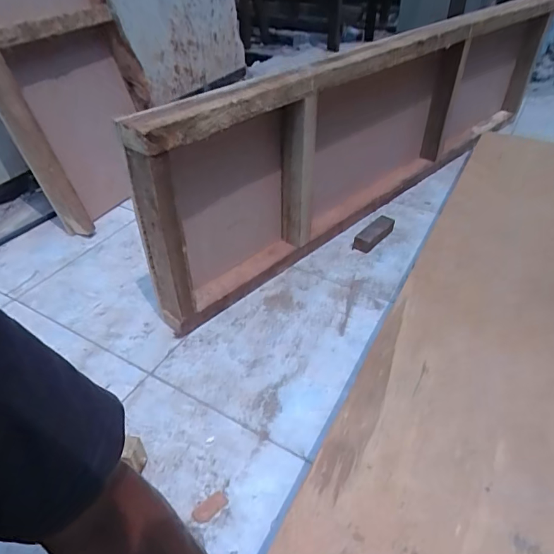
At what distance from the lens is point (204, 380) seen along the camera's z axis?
0.766m

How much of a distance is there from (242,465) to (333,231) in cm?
63.3

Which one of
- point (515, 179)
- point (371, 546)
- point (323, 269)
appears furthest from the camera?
point (515, 179)

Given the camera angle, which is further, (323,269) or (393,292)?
(323,269)

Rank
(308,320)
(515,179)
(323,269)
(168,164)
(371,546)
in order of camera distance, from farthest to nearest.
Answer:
1. (515,179)
2. (323,269)
3. (308,320)
4. (168,164)
5. (371,546)

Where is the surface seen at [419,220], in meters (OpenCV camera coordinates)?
(0.387, -0.153, 1.171)

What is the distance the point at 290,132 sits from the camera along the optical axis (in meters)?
0.829

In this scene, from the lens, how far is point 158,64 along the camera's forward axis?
173.7 cm

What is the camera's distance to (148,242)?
29.19 inches

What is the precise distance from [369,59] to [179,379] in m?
0.733

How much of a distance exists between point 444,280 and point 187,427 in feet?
1.743

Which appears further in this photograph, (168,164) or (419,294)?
(419,294)

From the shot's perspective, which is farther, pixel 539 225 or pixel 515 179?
pixel 515 179

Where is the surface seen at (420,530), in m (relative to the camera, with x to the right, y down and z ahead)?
(0.171, 0.302, 0.505)

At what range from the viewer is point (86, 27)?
1.139m

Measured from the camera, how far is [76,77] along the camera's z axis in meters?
1.044

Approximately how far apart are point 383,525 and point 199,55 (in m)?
1.941

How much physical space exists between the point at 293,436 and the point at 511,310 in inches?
17.22

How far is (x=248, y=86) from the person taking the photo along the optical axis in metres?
0.708

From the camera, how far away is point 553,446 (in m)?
0.576

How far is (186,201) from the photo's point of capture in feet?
2.555

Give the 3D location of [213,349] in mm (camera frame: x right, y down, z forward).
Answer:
(-122, 140, 820)

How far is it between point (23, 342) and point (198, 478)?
48.3cm
